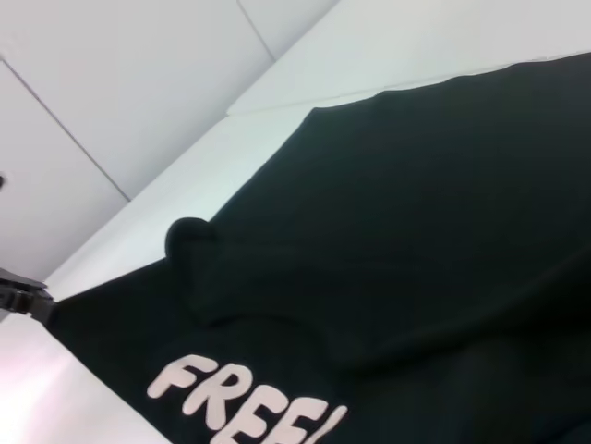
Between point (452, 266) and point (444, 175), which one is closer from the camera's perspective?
point (452, 266)

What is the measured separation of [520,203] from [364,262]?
11.9cm

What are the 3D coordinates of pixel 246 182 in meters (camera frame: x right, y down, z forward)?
(-0.067, -0.050, 0.683)

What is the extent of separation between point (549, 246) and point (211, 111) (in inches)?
31.39

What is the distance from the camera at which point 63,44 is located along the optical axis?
88.0 centimetres

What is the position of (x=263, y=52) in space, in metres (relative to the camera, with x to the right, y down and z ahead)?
(-0.073, -0.332, 1.090)

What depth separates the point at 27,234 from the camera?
884 millimetres

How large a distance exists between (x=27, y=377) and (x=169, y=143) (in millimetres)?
505

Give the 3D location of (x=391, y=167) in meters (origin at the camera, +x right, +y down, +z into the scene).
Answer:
(0.084, -0.052, 0.521)

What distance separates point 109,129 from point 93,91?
64 millimetres

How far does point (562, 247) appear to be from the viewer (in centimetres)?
34.3

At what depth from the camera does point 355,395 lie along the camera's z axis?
33.0 cm

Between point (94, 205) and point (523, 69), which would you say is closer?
point (523, 69)

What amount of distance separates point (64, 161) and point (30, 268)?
0.178 metres

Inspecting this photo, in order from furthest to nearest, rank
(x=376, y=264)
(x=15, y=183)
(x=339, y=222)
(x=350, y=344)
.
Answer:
(x=15, y=183), (x=339, y=222), (x=376, y=264), (x=350, y=344)

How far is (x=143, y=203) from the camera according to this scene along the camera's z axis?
86.6 cm

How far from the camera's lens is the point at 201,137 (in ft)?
3.183

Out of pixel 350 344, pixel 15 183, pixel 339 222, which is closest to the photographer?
pixel 350 344

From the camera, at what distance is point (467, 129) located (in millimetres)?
505

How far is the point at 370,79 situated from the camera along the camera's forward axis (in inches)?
28.69

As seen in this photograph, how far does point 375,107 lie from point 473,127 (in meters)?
0.166

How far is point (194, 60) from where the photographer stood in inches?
39.76

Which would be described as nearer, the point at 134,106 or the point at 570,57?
the point at 570,57
